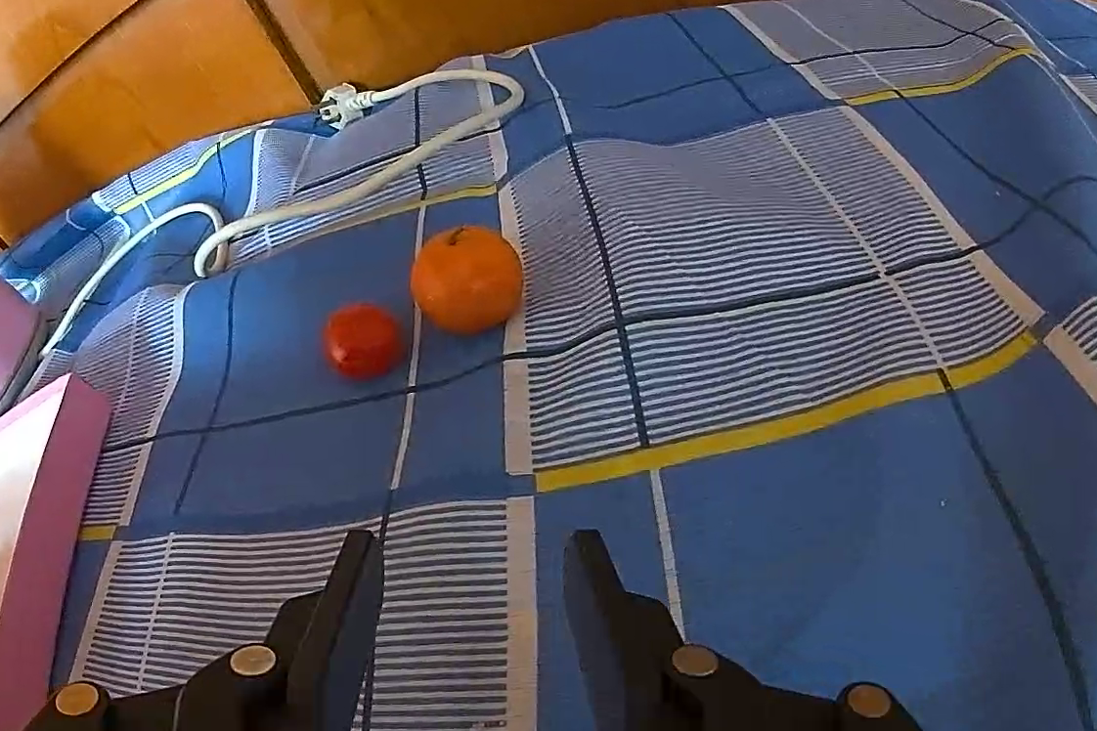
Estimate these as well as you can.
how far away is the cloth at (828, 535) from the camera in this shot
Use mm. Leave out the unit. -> 125
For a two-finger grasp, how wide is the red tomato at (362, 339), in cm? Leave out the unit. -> 3.0
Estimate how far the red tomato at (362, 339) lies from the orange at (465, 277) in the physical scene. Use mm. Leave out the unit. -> 44
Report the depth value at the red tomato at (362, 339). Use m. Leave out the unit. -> 0.211
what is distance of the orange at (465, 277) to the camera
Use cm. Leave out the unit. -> 19.9
